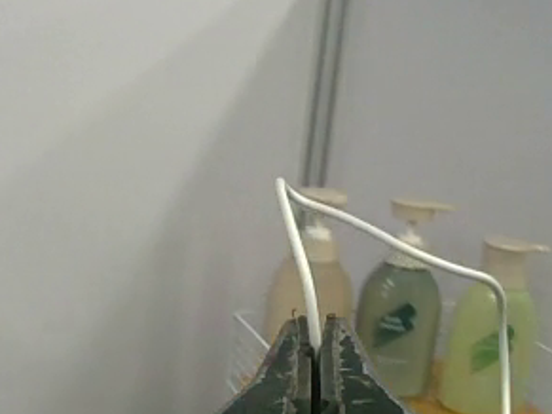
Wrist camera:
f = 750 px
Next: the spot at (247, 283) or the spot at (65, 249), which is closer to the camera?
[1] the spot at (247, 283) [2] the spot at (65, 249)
[2] the spot at (65, 249)
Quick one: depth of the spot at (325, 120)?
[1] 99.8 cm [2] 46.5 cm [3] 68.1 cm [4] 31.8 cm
[1] 99.8 cm
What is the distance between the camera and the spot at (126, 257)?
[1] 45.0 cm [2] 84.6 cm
[2] 84.6 cm
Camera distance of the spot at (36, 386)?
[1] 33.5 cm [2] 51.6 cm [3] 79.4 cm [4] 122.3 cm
[3] 79.4 cm
